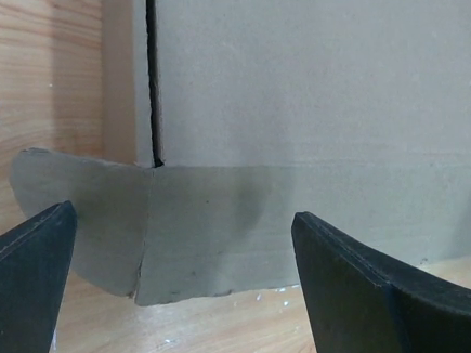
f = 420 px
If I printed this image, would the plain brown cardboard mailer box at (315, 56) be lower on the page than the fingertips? no
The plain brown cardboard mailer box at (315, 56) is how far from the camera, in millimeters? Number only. 172
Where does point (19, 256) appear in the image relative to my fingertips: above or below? below
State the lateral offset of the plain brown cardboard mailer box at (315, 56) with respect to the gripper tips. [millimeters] 53 right
